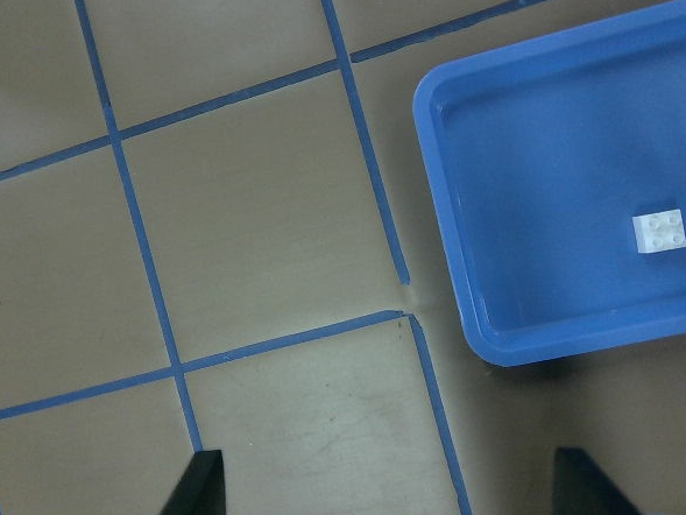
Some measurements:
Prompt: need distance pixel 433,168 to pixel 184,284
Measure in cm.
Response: Roughly 26.9 centimetres

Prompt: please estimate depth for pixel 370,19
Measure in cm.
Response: Roughly 50.3 centimetres

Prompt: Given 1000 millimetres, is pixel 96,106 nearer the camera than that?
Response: Yes

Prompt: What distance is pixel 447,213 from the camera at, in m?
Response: Roughly 0.464 metres

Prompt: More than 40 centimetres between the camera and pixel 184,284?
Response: Yes

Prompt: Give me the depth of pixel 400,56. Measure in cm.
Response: Roughly 49.9 centimetres

